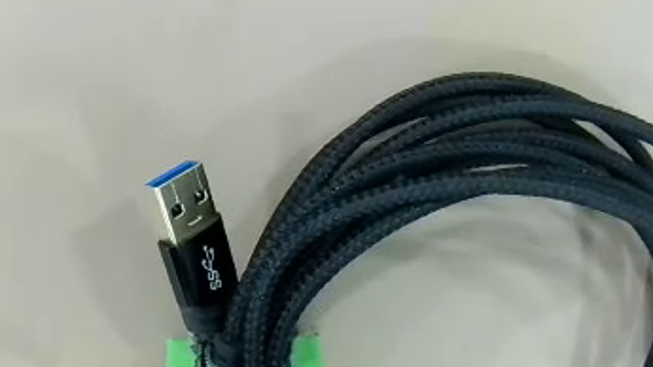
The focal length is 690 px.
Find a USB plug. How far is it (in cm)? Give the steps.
Position in the image: (195, 248)
Opposite edges: (168, 169), (220, 325)
Size in the image = √((220 - 168)² + (325 - 169)²) = 164 px
Actual size ≈ 3.5 cm
Distance from the camera = focal length × actual size / size in the image = 690 × 3.5 / 164 = 14.7 cm
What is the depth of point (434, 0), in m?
0.136
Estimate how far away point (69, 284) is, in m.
0.152
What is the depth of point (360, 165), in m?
0.136
